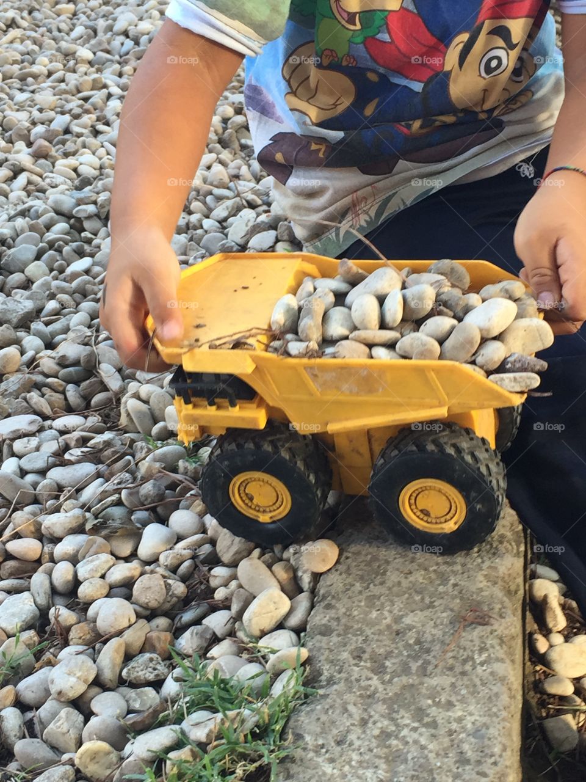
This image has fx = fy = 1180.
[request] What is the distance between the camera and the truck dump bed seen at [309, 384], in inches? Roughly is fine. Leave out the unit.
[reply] 33
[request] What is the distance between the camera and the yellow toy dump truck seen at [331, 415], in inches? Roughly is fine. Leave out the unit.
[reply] 34
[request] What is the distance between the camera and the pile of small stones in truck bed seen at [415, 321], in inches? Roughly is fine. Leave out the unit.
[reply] 34
